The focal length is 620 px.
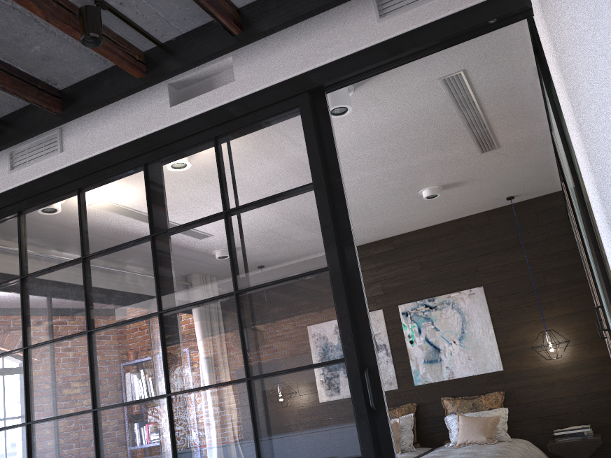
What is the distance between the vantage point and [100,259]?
3.09m

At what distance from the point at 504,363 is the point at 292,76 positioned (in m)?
4.44

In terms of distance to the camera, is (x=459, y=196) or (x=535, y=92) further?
(x=459, y=196)

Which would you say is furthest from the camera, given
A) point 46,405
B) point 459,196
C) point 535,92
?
point 459,196

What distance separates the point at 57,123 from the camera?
10.1 feet

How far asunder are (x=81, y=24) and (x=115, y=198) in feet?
3.15

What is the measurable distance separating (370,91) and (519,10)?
1.28 meters

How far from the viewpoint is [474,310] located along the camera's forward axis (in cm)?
639

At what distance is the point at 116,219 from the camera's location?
3.10 metres

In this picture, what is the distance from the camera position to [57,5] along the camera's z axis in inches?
95.0

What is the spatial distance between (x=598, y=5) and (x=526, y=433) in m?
5.84

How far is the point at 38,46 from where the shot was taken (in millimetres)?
2732

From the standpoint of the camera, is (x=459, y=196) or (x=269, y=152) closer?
(x=269, y=152)

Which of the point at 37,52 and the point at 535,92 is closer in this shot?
the point at 37,52

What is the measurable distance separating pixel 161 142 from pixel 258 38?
0.74 meters

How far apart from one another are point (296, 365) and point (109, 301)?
1.05m

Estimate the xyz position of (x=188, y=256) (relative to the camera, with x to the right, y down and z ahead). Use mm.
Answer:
(-541, 126, 2873)

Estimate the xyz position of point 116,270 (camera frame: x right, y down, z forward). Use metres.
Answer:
(-0.92, 0.21, 3.04)

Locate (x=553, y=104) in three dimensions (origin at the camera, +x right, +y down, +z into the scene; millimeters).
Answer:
(1114, -560, 2791)

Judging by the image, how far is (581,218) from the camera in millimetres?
3128

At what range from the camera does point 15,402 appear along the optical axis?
10.3 feet

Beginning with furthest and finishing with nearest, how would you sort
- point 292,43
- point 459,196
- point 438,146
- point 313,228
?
point 459,196 > point 438,146 > point 292,43 > point 313,228

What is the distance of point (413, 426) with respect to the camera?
6326mm
